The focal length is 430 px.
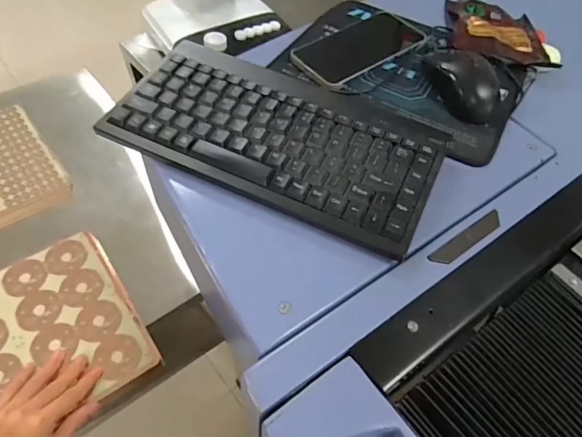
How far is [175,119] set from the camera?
395 mm

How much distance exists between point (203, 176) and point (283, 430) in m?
0.207

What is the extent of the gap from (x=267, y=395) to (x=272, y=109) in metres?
0.253

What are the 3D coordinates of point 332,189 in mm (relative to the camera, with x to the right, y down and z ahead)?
(35, -25, 357)

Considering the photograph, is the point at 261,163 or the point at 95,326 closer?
the point at 261,163

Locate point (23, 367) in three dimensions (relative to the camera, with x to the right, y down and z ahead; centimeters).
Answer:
(-32.7, 18.3, 53.0)

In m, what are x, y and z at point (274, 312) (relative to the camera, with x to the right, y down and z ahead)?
(-0.012, 0.069, 0.312)

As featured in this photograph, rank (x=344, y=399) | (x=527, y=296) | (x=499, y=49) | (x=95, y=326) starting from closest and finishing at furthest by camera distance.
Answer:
(x=344, y=399)
(x=527, y=296)
(x=499, y=49)
(x=95, y=326)

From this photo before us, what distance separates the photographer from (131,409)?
111.5 cm

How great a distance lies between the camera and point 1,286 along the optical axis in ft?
1.949

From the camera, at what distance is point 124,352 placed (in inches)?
21.68

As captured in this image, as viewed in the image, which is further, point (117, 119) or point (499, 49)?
point (499, 49)

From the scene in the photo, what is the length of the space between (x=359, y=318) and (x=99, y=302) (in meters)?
0.418

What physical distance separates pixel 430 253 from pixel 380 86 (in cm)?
21.5

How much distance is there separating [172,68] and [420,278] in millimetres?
309

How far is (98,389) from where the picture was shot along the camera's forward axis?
52.6 cm

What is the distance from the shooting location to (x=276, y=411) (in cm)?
27.3

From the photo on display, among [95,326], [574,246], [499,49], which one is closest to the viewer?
[574,246]

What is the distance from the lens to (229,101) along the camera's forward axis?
409 mm

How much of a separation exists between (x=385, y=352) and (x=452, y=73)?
31.4 cm

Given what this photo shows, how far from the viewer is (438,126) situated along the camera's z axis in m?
0.437

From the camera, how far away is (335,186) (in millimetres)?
358

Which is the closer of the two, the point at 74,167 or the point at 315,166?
the point at 315,166
